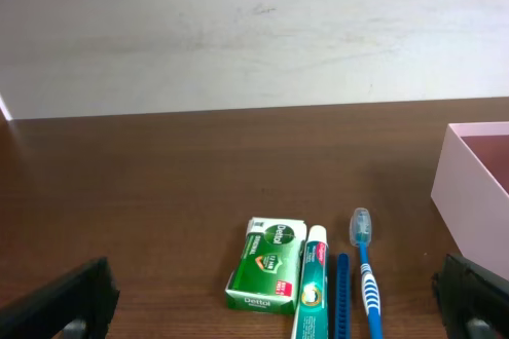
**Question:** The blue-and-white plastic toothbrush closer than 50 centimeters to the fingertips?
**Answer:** yes

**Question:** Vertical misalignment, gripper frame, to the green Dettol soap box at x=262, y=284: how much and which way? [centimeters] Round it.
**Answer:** down by 14 centimeters

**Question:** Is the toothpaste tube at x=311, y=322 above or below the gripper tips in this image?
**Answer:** below

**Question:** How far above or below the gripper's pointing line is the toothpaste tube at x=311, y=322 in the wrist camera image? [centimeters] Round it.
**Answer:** down by 15 centimeters

